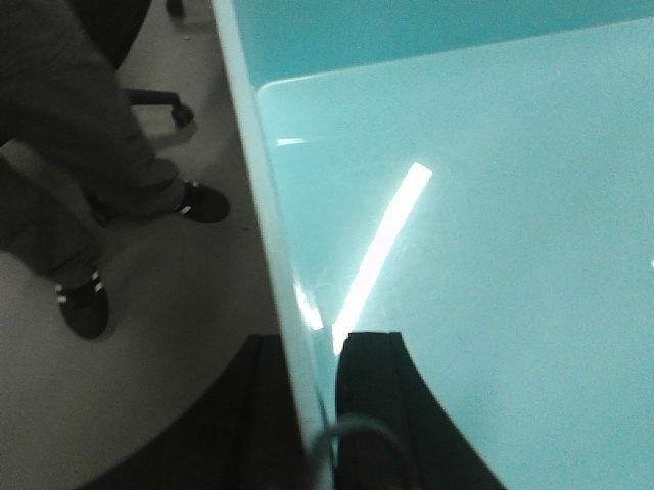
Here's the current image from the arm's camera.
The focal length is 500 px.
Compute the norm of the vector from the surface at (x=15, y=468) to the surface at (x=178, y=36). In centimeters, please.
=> 130.8cm
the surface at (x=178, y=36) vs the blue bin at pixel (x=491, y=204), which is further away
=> the surface at (x=178, y=36)
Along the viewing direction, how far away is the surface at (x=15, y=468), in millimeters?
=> 1080mm
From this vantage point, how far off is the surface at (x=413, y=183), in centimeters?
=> 21.6cm
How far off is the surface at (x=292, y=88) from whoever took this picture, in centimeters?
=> 23.0cm
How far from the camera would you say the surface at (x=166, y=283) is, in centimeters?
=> 126.5cm
